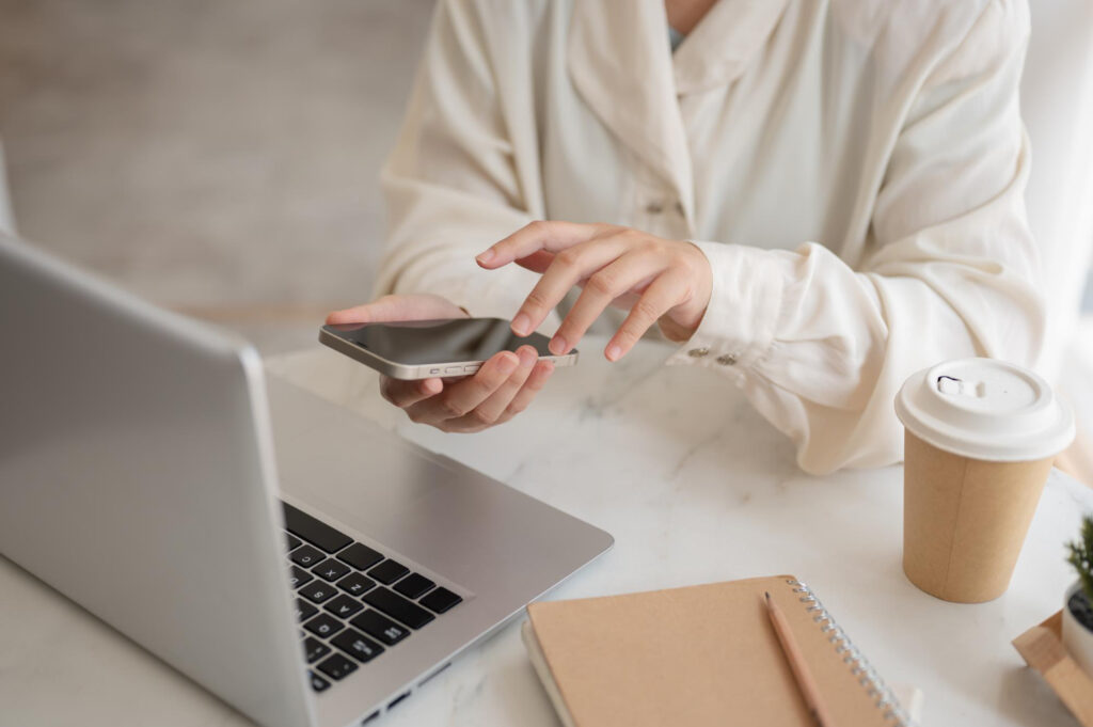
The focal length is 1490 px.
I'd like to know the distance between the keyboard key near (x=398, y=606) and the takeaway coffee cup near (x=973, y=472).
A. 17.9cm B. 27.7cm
B

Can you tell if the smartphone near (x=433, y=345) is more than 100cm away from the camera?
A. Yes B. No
B

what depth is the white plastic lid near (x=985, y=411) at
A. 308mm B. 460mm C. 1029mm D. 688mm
D

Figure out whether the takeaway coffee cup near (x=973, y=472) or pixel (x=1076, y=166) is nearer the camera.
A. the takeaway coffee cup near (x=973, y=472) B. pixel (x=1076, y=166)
A

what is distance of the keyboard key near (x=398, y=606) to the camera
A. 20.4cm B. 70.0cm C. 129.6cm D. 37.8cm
B

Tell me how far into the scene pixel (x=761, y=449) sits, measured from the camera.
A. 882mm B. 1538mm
A

